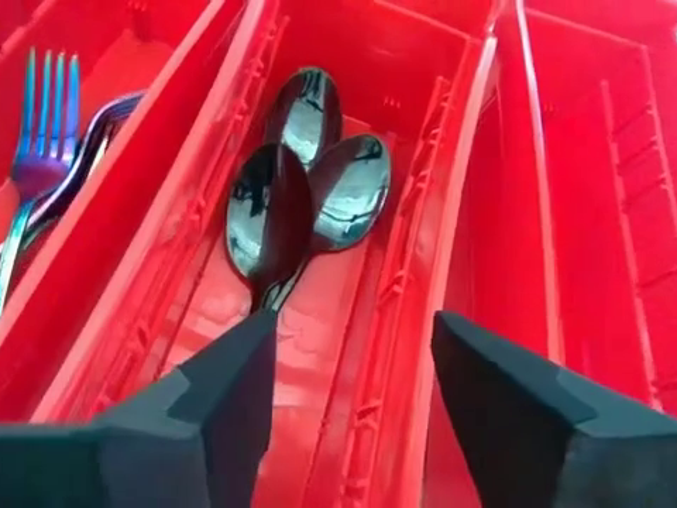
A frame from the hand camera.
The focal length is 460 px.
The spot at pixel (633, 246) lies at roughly 23.0 cm from the camera.
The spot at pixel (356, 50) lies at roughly 23.6 cm from the camera.
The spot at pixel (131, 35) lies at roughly 25.6 cm from the camera.
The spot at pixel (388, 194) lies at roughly 23.5 cm from the camera.
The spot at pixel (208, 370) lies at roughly 7.2 cm from the camera.
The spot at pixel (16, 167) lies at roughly 19.9 cm from the camera.
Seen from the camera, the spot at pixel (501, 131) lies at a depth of 20.8 cm.
